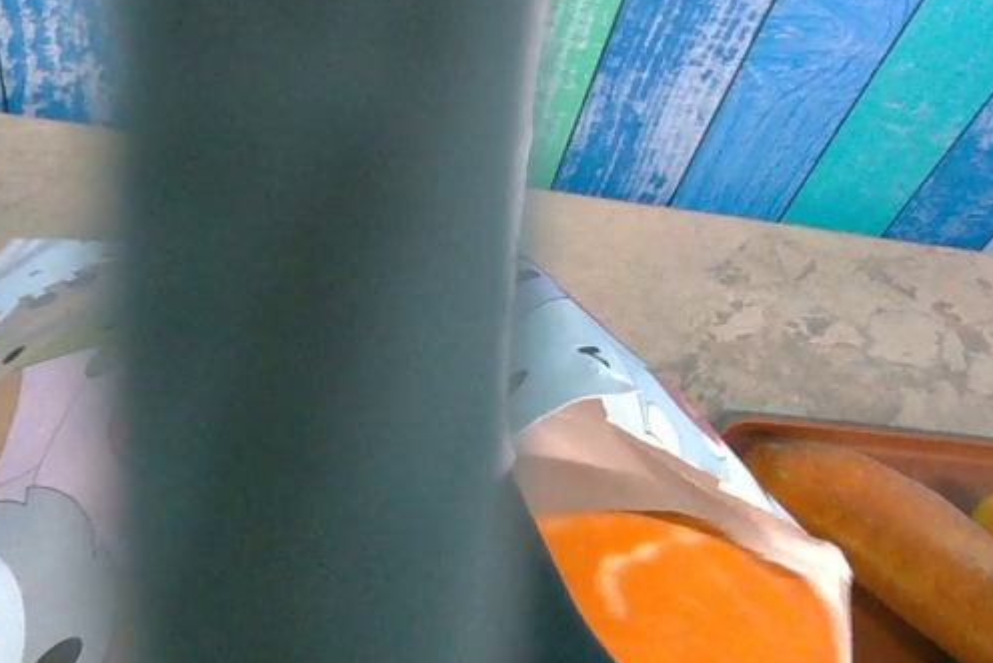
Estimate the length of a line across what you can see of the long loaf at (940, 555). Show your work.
Actual size ≈ 5.4 cm
Edge pixels: (895, 612), (969, 520)
Size in pixels = √((969 - 895)² + (612 - 520)²) = 118 px
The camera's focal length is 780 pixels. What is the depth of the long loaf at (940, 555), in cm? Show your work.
Depth = focal length · actual size / size in pixels = 780 · 5.4 / 118 = 35.7 cm
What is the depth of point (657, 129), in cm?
55.6
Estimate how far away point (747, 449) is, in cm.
41.9
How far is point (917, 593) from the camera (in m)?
0.340
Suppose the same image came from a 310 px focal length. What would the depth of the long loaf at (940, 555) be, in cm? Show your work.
Depth = focal length · actual size / size in pixels = 310 · 5.4 / 118 = 14.2 cm
